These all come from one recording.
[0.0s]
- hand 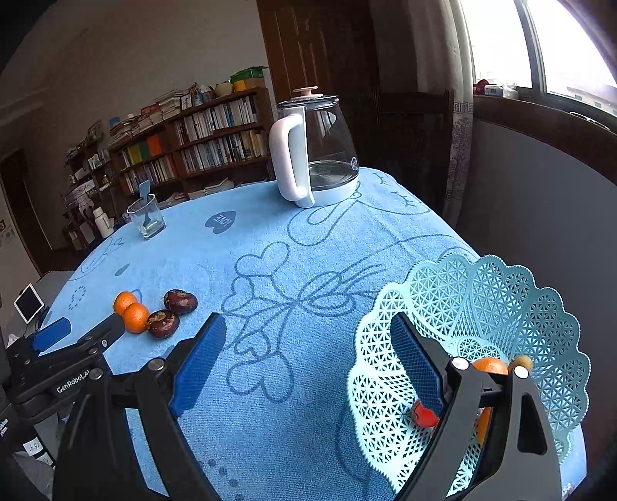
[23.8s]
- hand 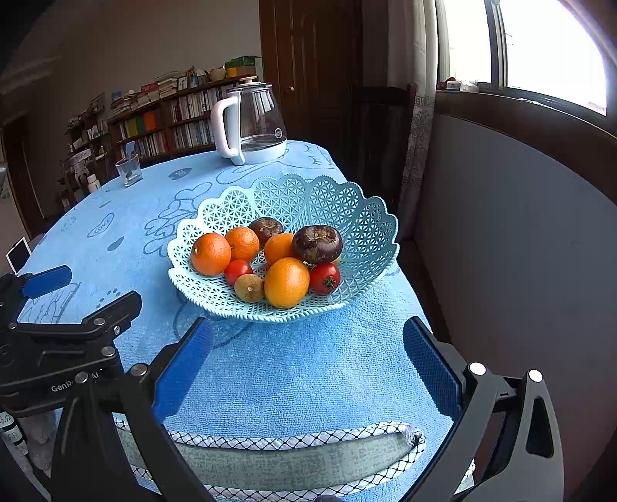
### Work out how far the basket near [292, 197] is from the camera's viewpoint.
about 29.8 cm

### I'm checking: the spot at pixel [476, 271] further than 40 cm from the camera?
yep

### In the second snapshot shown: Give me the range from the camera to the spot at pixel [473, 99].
about 52.2 cm

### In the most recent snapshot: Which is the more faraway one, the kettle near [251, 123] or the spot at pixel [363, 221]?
the kettle near [251, 123]

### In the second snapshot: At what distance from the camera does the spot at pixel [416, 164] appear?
about 95.8 cm

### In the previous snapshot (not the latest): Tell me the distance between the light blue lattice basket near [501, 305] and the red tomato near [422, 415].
about 13.4 cm

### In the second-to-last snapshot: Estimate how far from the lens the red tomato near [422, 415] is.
about 11.9 cm

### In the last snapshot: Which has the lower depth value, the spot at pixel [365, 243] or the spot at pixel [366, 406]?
the spot at pixel [366, 406]

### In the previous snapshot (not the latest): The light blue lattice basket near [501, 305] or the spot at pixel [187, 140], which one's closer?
the light blue lattice basket near [501, 305]

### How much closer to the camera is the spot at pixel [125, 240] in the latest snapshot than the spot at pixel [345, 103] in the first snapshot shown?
120.2 cm

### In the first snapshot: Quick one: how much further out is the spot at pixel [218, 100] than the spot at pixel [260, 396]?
about 119.0 cm

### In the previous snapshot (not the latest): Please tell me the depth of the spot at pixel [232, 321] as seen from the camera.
about 23.8 cm

